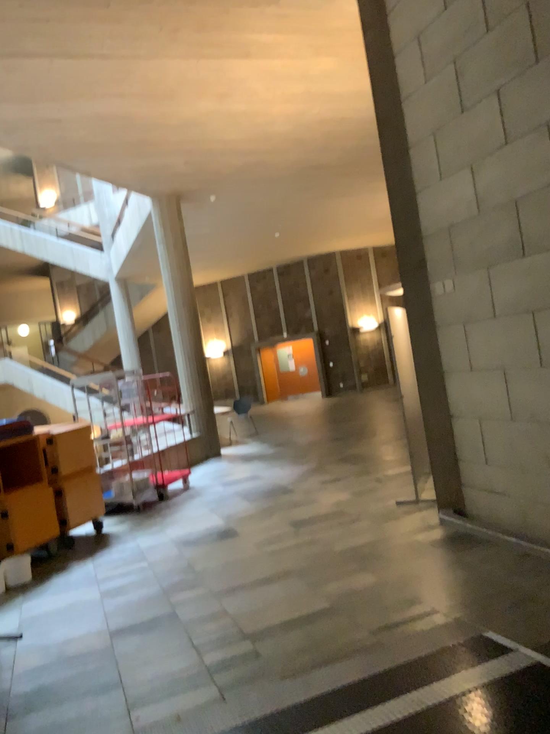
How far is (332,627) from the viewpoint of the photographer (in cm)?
362

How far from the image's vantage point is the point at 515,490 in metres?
4.59

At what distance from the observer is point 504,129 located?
423 centimetres

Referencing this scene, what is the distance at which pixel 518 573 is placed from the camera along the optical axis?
3.95 m

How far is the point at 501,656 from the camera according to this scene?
2971 mm

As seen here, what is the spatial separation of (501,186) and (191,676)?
3.73 meters

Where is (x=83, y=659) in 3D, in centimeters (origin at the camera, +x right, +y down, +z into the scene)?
(-118, 179, 375)

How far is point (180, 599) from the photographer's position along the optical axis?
4.47 m

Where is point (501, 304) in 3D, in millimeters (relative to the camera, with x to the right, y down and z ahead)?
(1659, -448, 4531)

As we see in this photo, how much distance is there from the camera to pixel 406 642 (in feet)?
10.8

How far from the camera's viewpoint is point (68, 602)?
4773mm

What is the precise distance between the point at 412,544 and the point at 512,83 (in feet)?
11.1

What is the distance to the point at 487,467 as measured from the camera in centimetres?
489

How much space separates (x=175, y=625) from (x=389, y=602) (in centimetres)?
141

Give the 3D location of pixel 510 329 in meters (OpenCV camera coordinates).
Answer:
(1.71, -0.26, 4.49)
